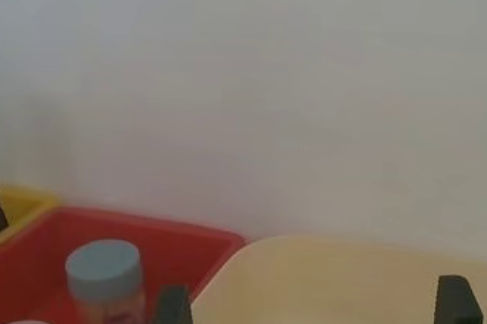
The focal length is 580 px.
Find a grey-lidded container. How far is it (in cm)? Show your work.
Location: (105, 271)
Edges: (75, 303), (144, 291)
Span in the image = √((144 - 75)² + (303 - 291)²) = 70 px
Physical span ≈ 4.5 cm
Distance = focal length · physical span / span in the image = 580 · 4.5 / 70 = 37.3 cm
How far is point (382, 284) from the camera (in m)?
0.429
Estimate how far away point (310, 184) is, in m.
0.439
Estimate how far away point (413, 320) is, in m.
0.429
